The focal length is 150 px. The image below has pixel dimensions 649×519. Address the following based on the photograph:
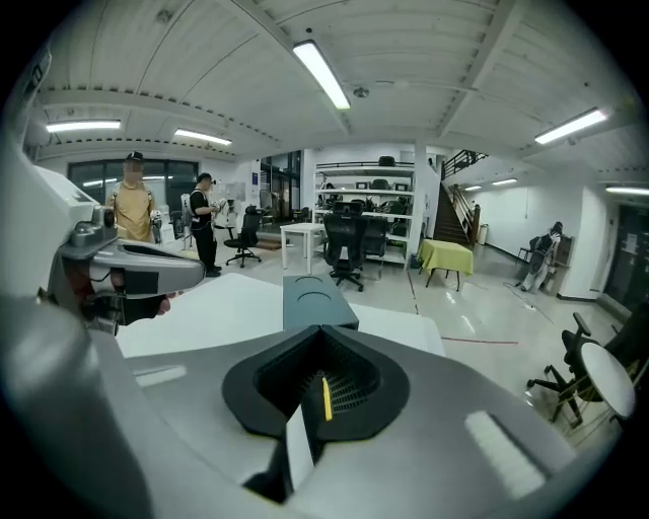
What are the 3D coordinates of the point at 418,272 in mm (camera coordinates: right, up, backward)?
(1872, -365, -2702)

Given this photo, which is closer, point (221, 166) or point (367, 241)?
point (367, 241)

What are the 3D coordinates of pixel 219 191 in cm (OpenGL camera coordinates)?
(-301.5, 182.9, -380.1)

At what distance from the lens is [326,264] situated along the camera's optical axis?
301.5 centimetres

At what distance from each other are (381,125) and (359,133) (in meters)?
0.541

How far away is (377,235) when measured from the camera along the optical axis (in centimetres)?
228.1

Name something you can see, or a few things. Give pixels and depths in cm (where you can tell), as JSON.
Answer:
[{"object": "box", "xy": [316, 301], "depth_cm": 36.2}, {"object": "screwdriver", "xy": [326, 396]}]

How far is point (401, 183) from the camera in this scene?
8.552ft

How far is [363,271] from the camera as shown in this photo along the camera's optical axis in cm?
272.7

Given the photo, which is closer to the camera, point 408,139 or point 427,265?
point 427,265

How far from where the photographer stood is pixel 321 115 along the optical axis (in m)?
2.375

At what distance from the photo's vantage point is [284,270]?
2693mm

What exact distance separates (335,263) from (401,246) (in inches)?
92.97

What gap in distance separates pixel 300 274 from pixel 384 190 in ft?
7.315

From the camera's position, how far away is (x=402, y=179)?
9.598 feet

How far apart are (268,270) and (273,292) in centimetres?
231.3

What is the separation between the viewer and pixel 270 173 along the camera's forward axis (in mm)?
5818

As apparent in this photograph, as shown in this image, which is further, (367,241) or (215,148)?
(215,148)
